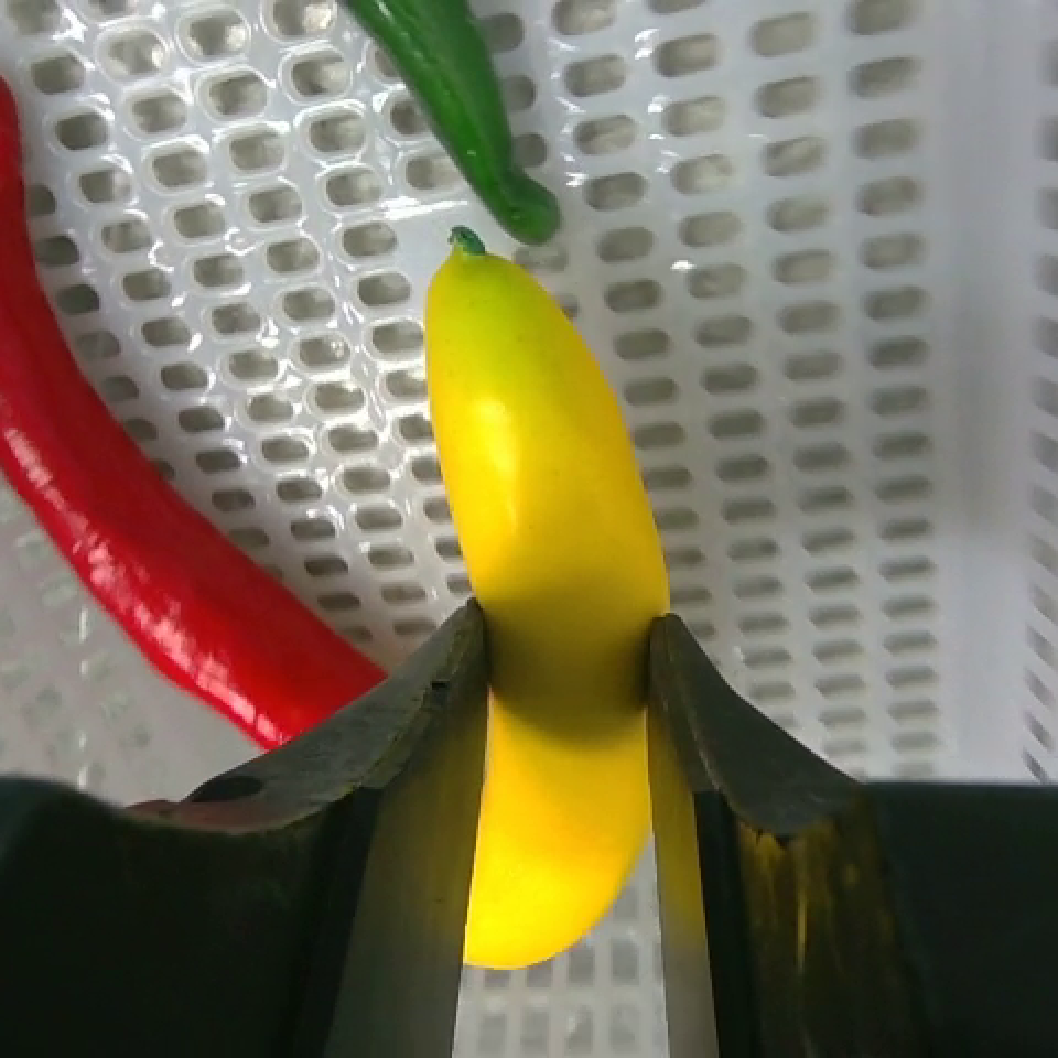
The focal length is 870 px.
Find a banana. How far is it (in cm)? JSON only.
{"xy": [538, 441], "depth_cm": 12.5}
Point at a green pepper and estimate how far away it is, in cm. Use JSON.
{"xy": [455, 100], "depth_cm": 13.9}
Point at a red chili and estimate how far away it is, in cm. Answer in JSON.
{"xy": [98, 486], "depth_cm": 17.0}
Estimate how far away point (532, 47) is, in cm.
14.8
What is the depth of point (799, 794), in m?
0.07
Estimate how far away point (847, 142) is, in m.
0.15
